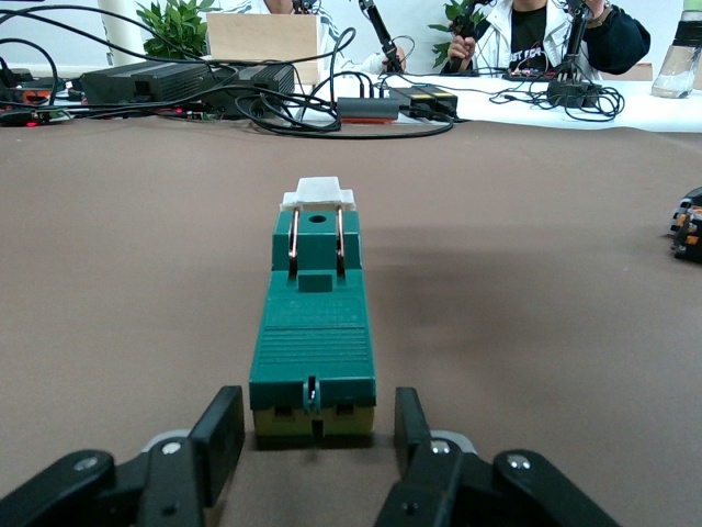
| further back: point (285, 321) or point (108, 130) | Point (108, 130) |
| further back: point (543, 256) or the load switch near (315, 328) | Point (543, 256) |
| further back: point (589, 265) or point (579, 408) | Point (589, 265) |
| range to point (678, 287) | 25 centimeters |
| distance from point (678, 287) to the load switch near (315, 328) | 22 centimeters |
